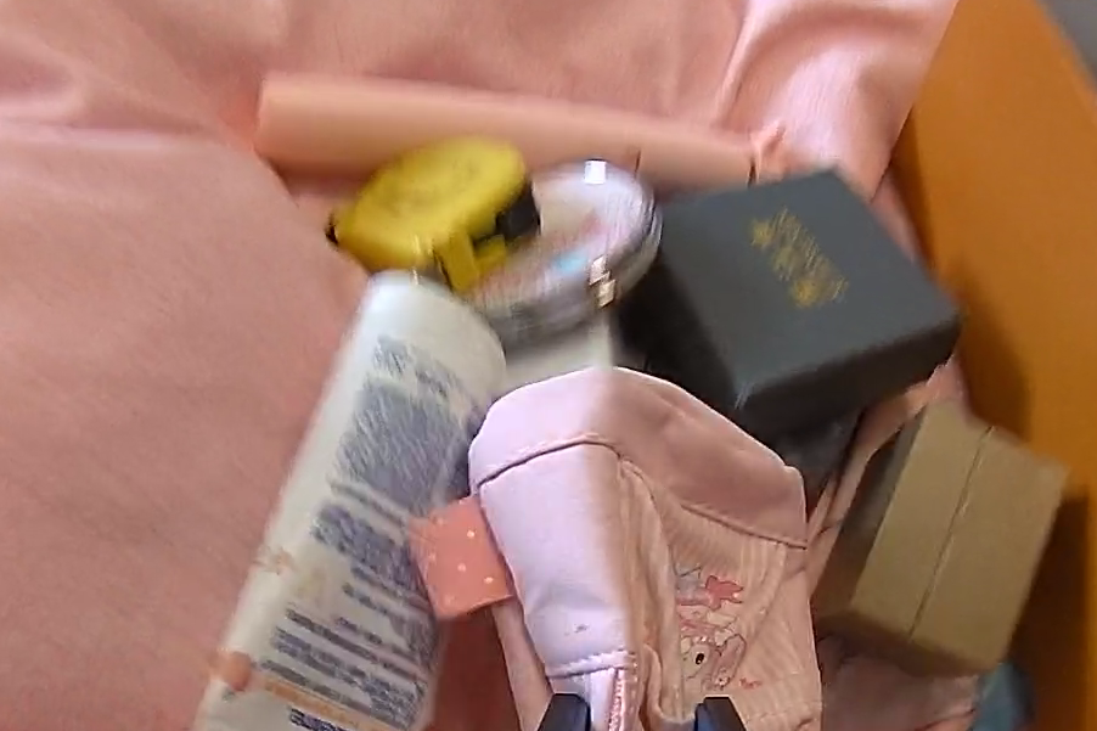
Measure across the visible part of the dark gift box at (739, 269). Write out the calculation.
Physical size ≈ 8.5 cm
Opposite edges: (670, 195), (867, 407)
Size in the image = sqrt((867 - 670)^2 + (407 - 195)^2) = 289 px
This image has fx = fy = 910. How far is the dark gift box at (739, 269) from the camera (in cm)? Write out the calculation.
Distance from the camera = focal length * physical size / size in the image = 910 * 8.5 / 289 = 26.8 cm
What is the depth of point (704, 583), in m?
0.170
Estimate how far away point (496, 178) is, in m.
0.223
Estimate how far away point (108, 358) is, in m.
0.147
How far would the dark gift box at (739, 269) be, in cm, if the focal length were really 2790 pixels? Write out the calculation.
Distance from the camera = focal length * physical size / size in the image = 2790 * 8.5 / 289 = 82.1 cm
